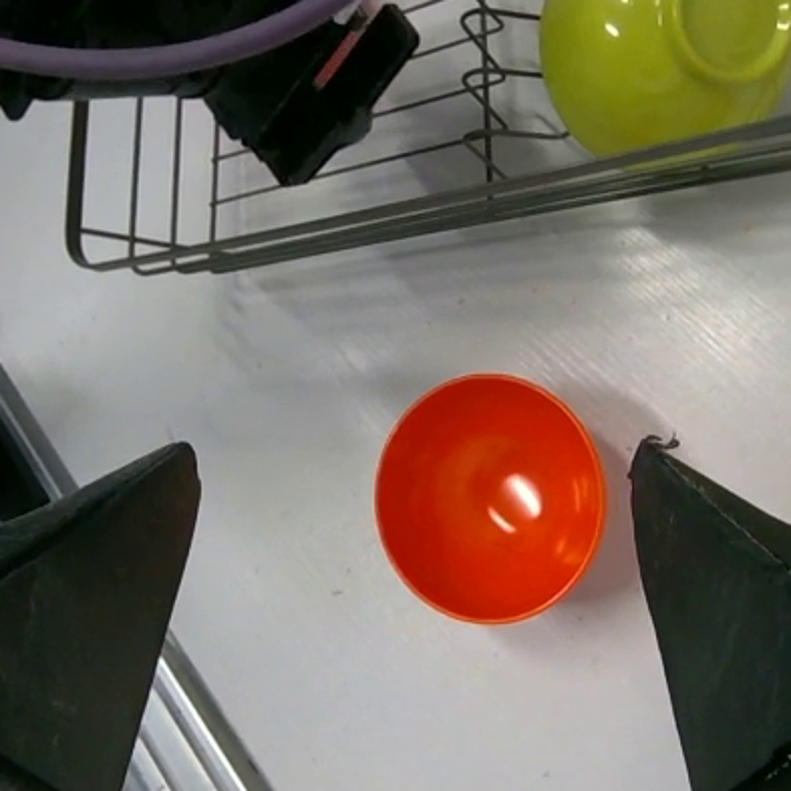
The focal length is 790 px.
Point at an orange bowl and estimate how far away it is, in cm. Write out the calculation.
Pixel: (492, 490)
Endpoints: (491, 377), (491, 622)
Size in the image = 622 − 377 = 245 px
Real size ≈ 11.1 cm
Depth = focal length × real size ÷ size in the image = 790 × 11.1 ÷ 245 = 35.8 cm
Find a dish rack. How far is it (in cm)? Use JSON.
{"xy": [469, 147], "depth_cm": 44.3}
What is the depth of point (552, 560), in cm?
36.7
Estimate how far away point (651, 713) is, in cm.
36.4
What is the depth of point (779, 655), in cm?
8.2
